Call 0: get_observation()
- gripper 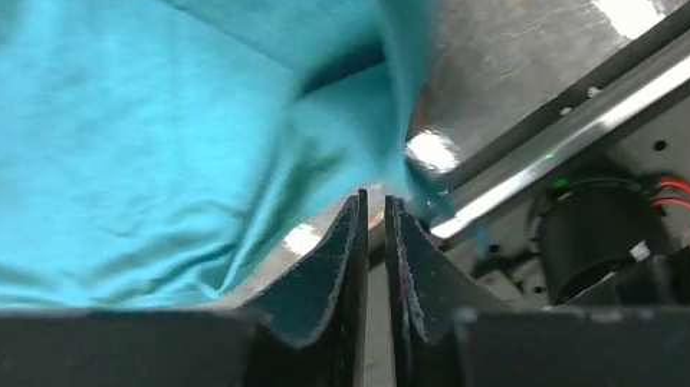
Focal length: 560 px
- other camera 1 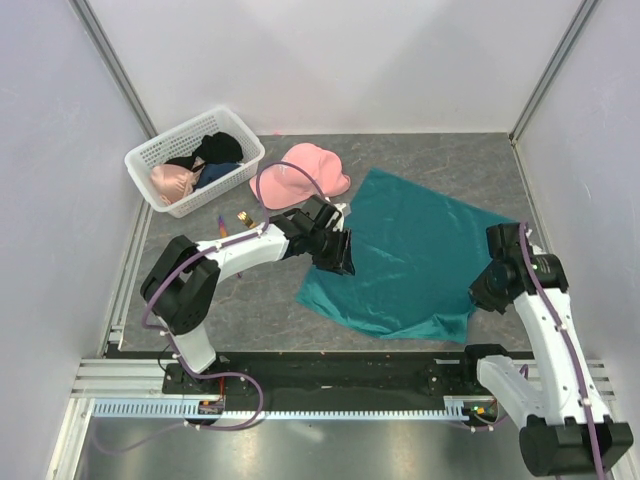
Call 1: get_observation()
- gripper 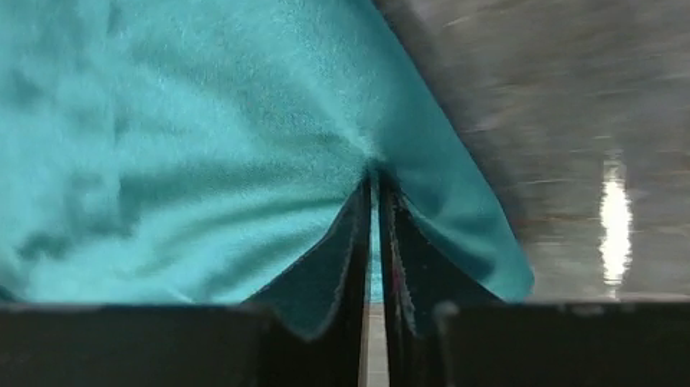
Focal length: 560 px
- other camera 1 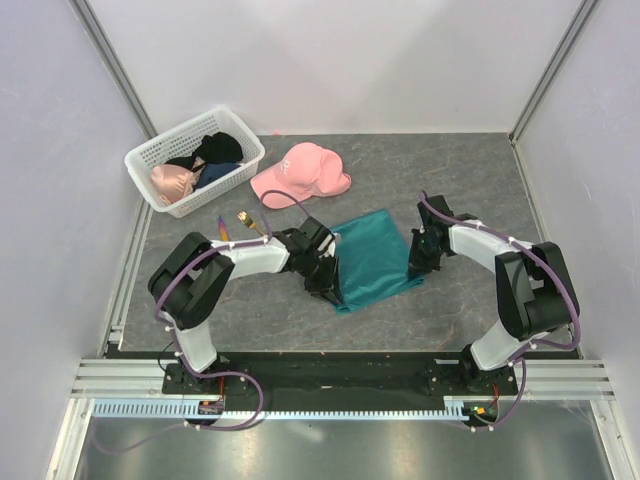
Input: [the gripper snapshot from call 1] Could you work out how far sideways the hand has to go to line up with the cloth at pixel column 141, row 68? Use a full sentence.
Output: The side offset from the fingertips to the cloth at pixel column 141, row 68 works out to 5.8 centimetres left.
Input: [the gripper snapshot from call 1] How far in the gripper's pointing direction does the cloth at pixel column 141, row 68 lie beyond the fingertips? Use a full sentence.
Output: The forward offset of the cloth at pixel column 141, row 68 from the gripper's fingertips along the gripper's pointing direction is 2.2 centimetres.
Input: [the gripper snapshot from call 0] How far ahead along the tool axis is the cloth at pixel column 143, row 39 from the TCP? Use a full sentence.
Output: The remaining forward travel before the fingers are even with the cloth at pixel column 143, row 39 is 13.1 centimetres.
